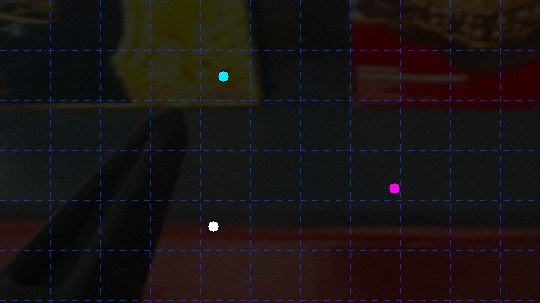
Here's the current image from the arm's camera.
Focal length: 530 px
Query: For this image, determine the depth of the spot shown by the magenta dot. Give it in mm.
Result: Around 226 mm.
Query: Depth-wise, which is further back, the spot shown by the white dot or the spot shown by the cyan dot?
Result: The spot shown by the cyan dot.
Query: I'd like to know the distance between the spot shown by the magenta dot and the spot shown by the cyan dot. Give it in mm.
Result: Around 108 mm.
